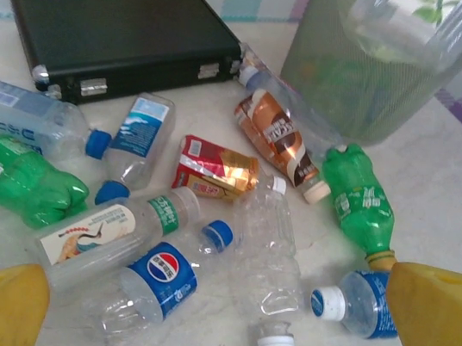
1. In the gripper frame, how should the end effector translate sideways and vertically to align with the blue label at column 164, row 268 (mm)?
left 42 millimeters and down 139 millimeters
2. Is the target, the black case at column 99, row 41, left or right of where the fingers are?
left
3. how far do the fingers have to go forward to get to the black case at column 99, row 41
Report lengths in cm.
39.5 centimeters
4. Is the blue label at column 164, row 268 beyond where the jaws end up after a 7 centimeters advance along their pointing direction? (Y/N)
Y
